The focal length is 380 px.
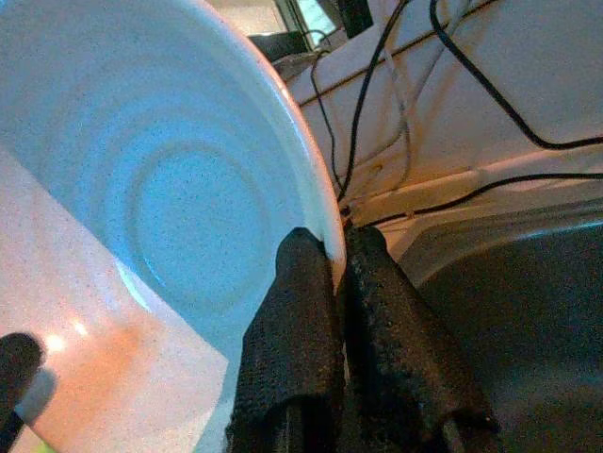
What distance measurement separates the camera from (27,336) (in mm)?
139

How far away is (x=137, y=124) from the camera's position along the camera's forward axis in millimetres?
139

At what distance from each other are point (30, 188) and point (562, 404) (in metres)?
0.443

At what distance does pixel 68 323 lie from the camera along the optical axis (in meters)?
0.165

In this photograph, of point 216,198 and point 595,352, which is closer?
point 216,198

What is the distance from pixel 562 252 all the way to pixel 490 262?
2.30 inches

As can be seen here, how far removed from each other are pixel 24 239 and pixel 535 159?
0.442 metres

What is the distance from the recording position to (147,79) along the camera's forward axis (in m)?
0.123

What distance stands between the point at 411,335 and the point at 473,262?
1.080 ft

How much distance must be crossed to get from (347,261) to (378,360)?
2.5 centimetres

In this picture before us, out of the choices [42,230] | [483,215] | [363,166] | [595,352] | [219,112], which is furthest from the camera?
[363,166]

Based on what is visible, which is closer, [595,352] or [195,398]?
[195,398]

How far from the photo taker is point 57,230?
0.163m

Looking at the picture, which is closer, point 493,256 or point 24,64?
point 24,64

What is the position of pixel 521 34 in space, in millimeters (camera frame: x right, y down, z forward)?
(206, -177, 348)

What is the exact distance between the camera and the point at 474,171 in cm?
44.1

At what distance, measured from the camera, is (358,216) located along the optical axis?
539 mm

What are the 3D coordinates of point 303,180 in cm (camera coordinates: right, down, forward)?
(0.0, -0.9, 8.0)

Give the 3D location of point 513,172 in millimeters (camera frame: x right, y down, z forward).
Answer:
(233, -57, 412)

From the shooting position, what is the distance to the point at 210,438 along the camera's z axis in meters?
0.134

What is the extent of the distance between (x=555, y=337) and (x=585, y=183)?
0.150 m

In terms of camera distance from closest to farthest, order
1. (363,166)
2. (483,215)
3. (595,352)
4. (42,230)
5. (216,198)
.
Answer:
(216,198), (42,230), (595,352), (483,215), (363,166)

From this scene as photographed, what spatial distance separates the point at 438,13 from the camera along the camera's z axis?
0.360 meters
